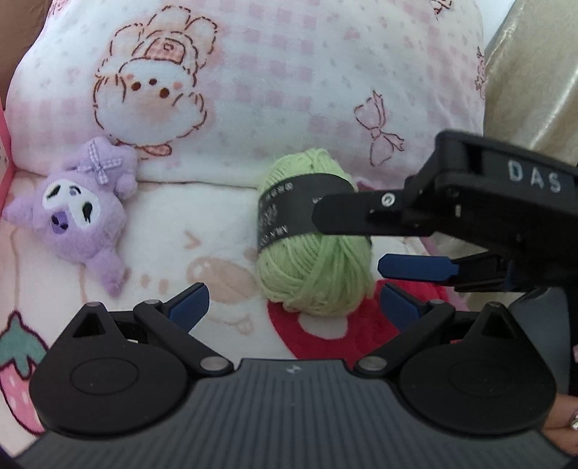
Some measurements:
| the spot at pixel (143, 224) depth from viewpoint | 0.176 m |
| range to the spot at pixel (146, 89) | 0.163 m |
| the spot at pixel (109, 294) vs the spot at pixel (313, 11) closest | the spot at pixel (109, 294) |
